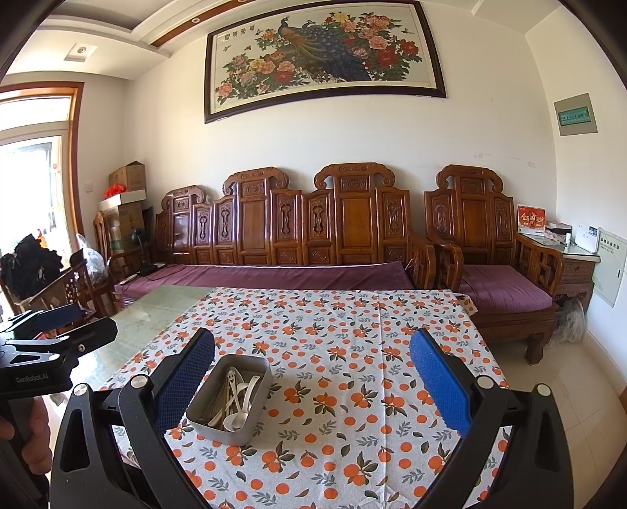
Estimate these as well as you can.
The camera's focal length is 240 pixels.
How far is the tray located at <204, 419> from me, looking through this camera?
1.2 feet.
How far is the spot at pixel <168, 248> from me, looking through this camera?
6.1 feet.
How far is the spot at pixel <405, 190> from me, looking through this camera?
4.6 feet.
